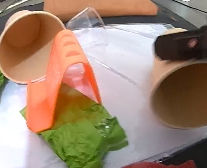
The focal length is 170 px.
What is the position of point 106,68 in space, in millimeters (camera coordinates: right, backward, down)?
(4, -196, -18)

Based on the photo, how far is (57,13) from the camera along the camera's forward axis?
275mm

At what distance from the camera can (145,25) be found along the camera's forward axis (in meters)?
0.281

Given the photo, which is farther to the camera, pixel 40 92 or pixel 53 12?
pixel 53 12

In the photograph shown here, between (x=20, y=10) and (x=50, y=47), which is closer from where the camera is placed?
(x=50, y=47)

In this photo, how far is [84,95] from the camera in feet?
0.441

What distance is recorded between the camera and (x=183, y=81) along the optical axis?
0.468ft

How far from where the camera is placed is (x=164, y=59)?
11.5 centimetres

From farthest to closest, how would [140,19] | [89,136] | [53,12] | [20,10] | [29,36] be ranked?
[20,10]
[140,19]
[53,12]
[29,36]
[89,136]

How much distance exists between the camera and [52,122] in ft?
0.405

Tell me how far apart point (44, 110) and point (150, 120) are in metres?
0.094

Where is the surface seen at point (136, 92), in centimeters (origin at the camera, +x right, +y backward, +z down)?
(3.3, -17.2, 0.8)

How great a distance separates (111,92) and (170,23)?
0.732 ft

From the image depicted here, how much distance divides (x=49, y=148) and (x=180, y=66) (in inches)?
4.58

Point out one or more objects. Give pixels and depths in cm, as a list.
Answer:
- orange holder (49, 91): 13.6 cm

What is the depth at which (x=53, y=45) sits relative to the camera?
0.150 metres

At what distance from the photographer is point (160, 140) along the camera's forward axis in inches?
5.36

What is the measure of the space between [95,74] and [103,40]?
0.227 ft
